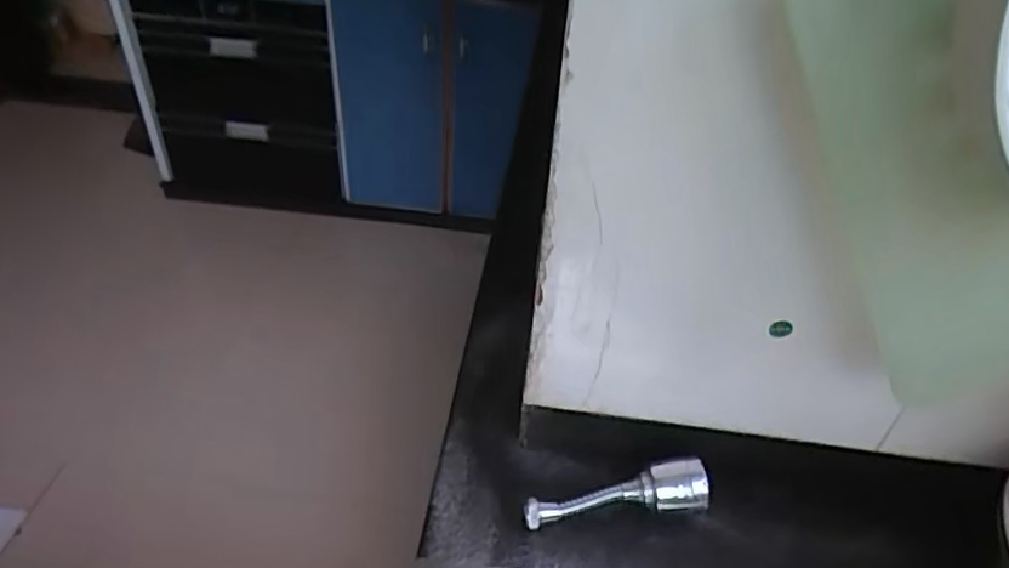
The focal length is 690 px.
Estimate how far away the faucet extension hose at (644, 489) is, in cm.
57.1
